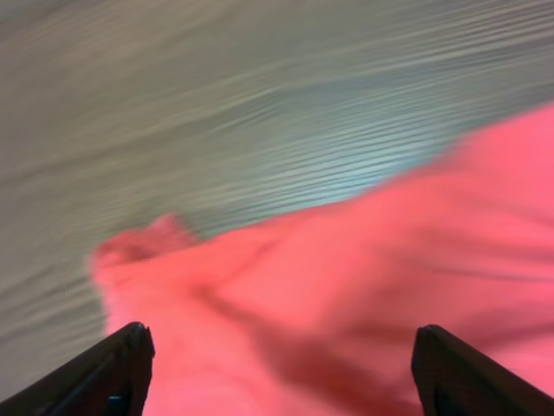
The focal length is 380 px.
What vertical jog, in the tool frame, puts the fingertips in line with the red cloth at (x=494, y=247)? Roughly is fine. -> down: 5 cm
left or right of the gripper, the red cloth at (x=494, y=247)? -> right
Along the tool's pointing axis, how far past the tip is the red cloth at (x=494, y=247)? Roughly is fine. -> approx. 14 cm
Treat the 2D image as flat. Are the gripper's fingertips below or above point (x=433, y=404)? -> above
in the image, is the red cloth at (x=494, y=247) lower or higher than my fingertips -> higher
